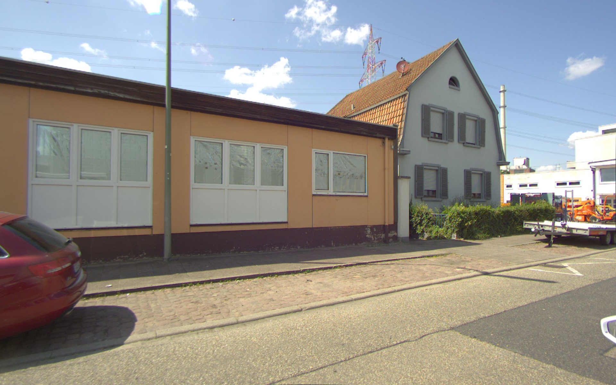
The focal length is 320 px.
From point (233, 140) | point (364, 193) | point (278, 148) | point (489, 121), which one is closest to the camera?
point (233, 140)

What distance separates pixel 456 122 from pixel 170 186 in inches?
637

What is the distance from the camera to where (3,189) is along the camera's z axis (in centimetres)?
616

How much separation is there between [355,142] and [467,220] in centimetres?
630

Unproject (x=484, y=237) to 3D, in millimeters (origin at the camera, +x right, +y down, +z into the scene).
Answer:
(7028, 1660, 12743)

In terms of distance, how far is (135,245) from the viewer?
7391mm

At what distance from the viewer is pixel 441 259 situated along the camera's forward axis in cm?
838

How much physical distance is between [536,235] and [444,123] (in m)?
7.20

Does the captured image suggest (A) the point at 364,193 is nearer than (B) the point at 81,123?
No

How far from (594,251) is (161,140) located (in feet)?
43.2

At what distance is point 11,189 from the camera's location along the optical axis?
6212 mm

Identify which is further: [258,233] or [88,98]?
[258,233]

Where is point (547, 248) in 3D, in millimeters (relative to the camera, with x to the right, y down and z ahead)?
(7707, 1672, 10277)

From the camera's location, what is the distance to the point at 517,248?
33.5ft

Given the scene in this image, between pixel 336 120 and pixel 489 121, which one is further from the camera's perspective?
pixel 489 121

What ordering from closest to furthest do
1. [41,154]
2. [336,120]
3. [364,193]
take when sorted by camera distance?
[41,154] → [336,120] → [364,193]

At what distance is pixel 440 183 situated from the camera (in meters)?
17.4

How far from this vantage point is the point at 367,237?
1095 cm

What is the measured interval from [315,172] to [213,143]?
325 centimetres

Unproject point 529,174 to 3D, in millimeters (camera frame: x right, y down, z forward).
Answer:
(28040, -2453, 40355)

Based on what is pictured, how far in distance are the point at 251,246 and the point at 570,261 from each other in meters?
8.54

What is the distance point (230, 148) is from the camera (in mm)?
8616

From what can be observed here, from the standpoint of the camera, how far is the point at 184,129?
7.89 m
